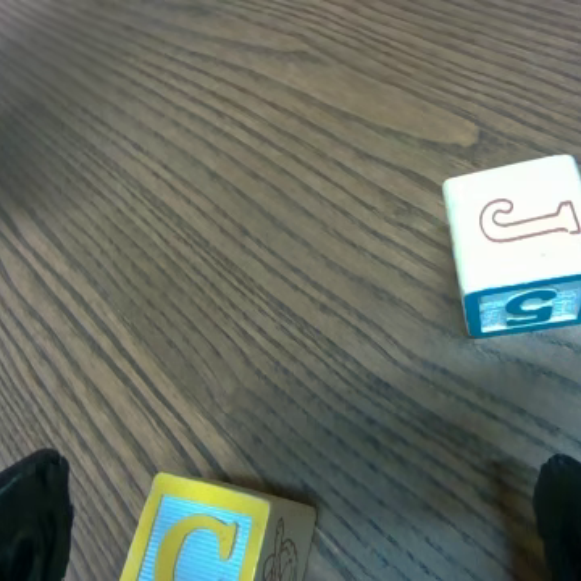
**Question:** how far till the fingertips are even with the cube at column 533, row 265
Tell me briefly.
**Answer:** Estimated 3.1 cm.

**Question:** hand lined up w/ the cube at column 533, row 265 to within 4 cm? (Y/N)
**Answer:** N

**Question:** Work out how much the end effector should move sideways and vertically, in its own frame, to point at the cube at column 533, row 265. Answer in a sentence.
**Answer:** It's 4.6 cm right and 2.9 cm up.

